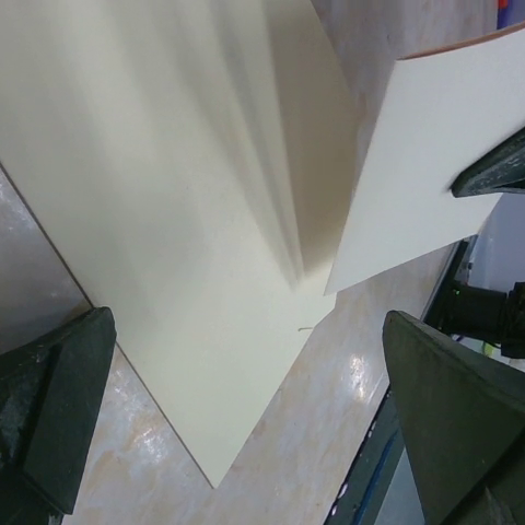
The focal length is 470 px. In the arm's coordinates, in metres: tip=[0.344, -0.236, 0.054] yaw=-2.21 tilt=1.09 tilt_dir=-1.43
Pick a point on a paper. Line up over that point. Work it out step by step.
Paper: at (469, 92)
Where the gripper would land: (155, 302)
Error right in the image ≈ 0.067 m
Error up in the image ≈ 0.075 m
Image right, in the arm's axes = (cos(yaw), sin(yaw)) = (cos(-2.21), sin(-2.21)) = (-0.597, -0.803)
Image up, in the arm's axes = (-sin(yaw), cos(yaw)) = (0.803, -0.597)
Move = error right * image right + error up * image up = 0.067 * (-0.597, -0.803) + 0.075 * (0.803, -0.597) = (0.020, -0.099) m
New position = tip + move = (0.344, -0.236) + (0.020, -0.099) = (0.364, -0.335) m
Length of the move = sqrt(0.020^2 + (-0.099)^2) = 0.101 m
Lined up before moving (within 0.02 m)? 0.101 >= 0.02, so no
